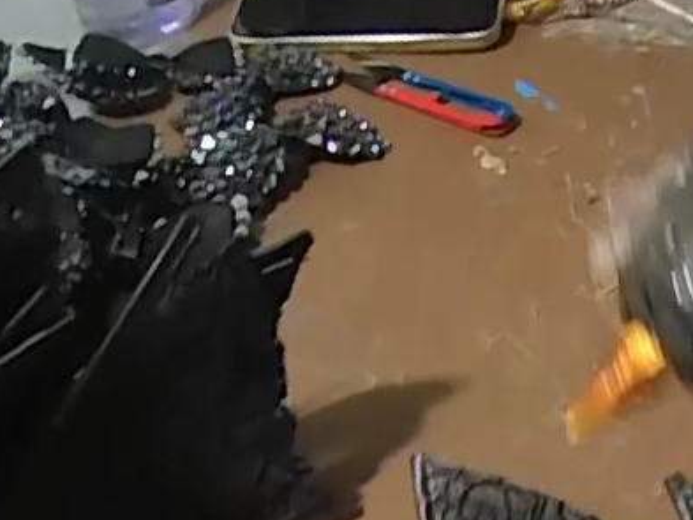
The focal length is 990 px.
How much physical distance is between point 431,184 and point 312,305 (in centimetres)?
9.2

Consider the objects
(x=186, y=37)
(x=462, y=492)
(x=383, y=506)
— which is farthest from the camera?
(x=186, y=37)

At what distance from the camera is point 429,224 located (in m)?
0.441

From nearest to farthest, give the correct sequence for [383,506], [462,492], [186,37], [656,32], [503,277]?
[462,492]
[383,506]
[503,277]
[656,32]
[186,37]

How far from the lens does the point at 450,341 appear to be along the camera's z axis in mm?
380

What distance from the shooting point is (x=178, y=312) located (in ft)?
0.916

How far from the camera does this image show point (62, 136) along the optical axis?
46.4 cm

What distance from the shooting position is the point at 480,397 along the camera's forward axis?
14.05 inches

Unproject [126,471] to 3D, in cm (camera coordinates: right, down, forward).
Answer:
(-6.3, 6.1, 29.8)

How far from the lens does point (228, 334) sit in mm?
284

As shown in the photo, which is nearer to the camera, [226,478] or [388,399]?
[226,478]

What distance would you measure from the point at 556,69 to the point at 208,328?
0.303 m

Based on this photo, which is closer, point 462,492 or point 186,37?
point 462,492

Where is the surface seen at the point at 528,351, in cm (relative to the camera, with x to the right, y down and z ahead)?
(6.8, 3.5, 36.8)

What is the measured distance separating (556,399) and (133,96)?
0.295 meters

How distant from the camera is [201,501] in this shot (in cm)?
30.6

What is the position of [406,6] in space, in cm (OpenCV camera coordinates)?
(3.7, -15.6, 60.4)

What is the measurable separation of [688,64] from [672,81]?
0.019 metres

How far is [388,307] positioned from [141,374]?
140mm

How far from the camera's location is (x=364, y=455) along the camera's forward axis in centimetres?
34.4

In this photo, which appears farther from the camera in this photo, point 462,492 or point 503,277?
point 503,277

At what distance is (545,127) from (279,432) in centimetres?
23.7

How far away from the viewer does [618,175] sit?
0.445 m
